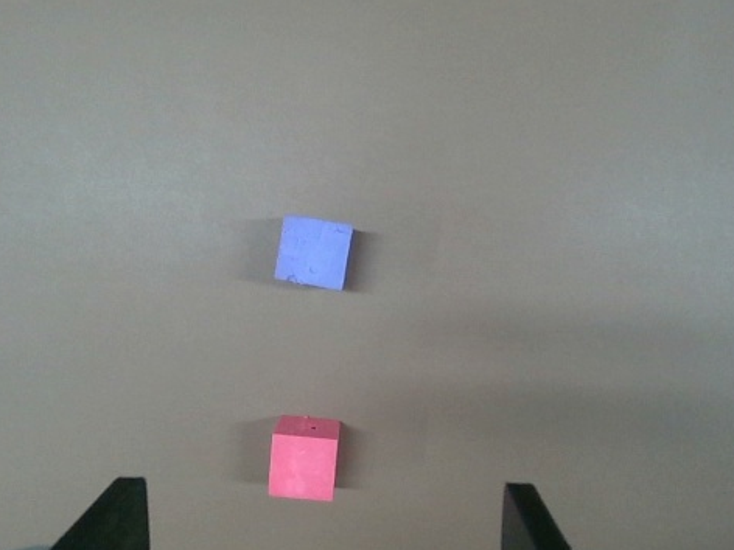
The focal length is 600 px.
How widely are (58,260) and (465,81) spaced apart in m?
0.435

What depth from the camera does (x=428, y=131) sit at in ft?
1.938

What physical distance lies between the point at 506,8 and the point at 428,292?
11.25 inches

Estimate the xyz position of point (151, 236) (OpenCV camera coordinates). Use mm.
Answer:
(-211, -37, 589)

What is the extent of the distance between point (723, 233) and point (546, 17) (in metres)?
0.278

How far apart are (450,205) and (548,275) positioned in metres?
0.120

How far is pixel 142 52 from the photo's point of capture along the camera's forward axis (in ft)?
1.907

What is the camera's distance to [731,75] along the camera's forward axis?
59.5 cm

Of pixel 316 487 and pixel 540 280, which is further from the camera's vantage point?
pixel 540 280

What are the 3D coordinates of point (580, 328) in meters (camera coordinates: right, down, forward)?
(0.214, 0.054, 0.603)

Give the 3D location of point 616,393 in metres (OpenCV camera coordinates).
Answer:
(0.253, 0.121, 0.607)

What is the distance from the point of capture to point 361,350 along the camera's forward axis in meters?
0.599

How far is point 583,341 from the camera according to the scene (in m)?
0.603

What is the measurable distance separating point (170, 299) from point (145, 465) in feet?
0.561

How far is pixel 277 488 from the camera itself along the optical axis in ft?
1.786

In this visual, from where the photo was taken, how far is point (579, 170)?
59.6 cm

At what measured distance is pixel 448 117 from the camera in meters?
0.591

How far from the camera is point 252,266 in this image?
593mm

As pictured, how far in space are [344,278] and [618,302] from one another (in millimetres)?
275

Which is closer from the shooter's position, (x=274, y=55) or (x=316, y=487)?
(x=316, y=487)
